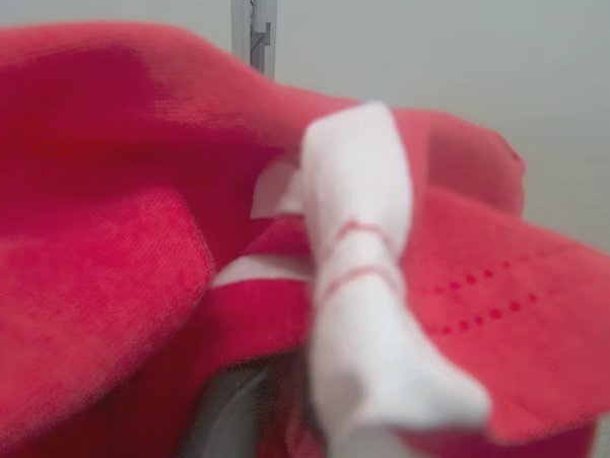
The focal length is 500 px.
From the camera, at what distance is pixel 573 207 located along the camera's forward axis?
1.595 ft

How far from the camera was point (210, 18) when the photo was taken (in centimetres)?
75.8

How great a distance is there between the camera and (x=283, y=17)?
0.807m

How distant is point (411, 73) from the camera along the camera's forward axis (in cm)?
95.2

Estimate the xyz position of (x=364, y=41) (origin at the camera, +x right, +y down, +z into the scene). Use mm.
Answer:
(105, -333, 884)

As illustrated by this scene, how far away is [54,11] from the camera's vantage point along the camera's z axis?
2.157ft

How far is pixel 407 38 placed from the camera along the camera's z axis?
912 millimetres

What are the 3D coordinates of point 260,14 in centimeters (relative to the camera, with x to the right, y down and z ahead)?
(-7.3, -34.4, 79.1)

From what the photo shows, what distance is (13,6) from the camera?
63.5 cm

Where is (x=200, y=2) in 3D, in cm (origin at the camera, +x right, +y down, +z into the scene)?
(-15.9, -34.4, 74.1)

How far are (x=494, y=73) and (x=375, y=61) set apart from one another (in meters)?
0.287

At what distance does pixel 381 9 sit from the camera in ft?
2.840

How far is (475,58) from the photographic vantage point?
989mm
